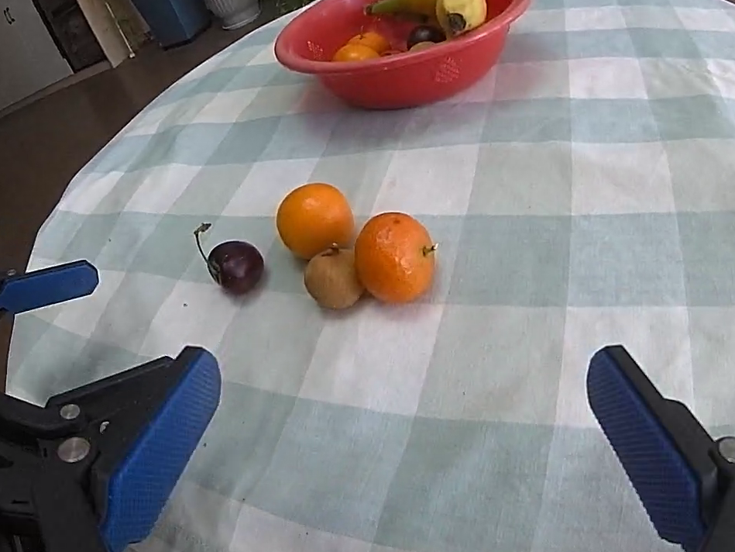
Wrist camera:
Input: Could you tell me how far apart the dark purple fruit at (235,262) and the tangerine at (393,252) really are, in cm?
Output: 9.0
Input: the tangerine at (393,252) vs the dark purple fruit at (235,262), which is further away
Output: dark purple fruit
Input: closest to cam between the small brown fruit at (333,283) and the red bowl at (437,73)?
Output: small brown fruit
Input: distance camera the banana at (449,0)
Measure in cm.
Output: 25.8
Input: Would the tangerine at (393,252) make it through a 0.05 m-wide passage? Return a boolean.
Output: true
